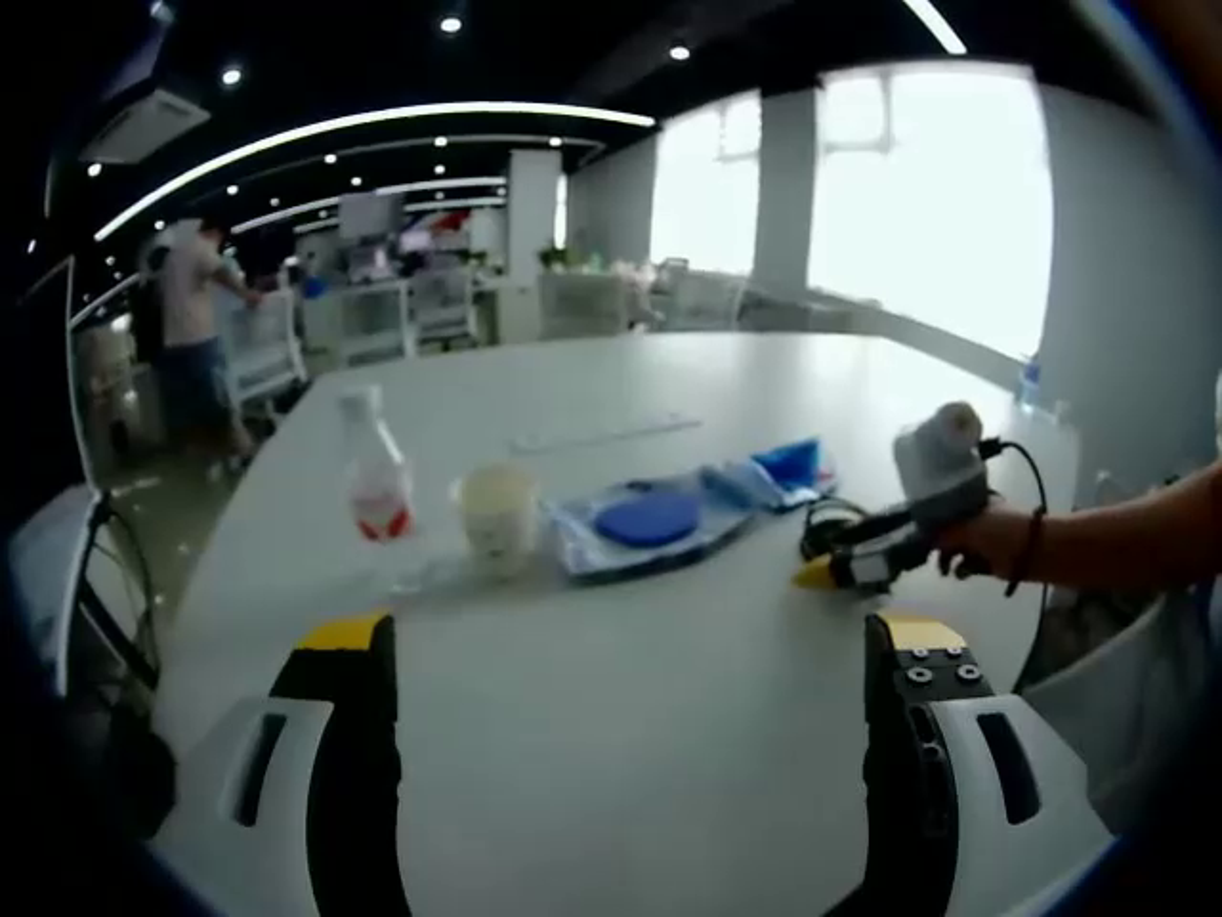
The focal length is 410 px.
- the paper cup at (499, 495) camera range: 0.328 meters
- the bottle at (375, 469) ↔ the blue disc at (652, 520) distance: 0.255 meters
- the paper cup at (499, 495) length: 0.090 meters
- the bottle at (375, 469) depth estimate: 0.247 meters
